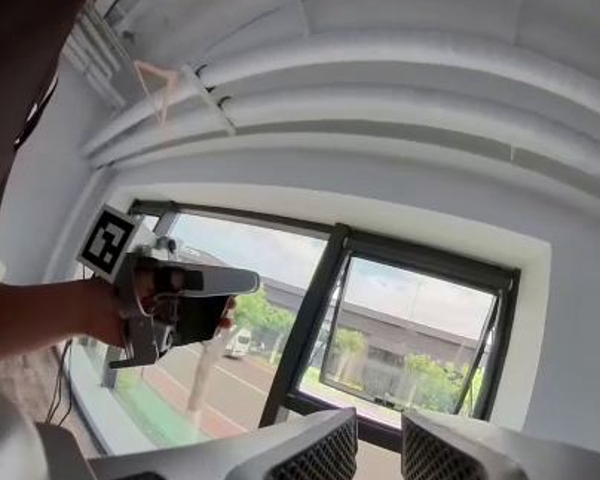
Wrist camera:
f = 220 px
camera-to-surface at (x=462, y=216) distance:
67 centimetres
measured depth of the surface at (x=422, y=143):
76 centimetres
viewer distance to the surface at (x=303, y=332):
96 centimetres
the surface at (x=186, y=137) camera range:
143 centimetres
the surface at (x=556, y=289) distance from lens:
40 centimetres
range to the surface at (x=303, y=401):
82 centimetres
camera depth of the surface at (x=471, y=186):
71 centimetres
